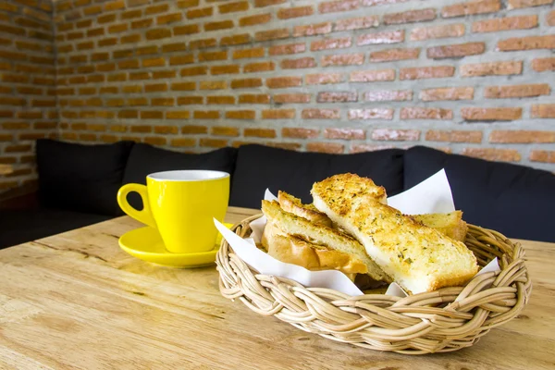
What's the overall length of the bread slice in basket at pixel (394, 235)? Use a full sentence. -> The real-world length of the bread slice in basket at pixel (394, 235) comes to approximately 6.2 in.
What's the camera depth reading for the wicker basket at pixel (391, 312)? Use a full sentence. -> The z-distance from the camera to the wicker basket at pixel (391, 312) is 17.3 in.
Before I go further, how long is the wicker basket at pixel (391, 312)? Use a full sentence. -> At full length, the wicker basket at pixel (391, 312) measures close to 9.3 in.
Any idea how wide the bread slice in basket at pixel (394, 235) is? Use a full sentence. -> The bread slice in basket at pixel (394, 235) is roughly 1.9 in across.
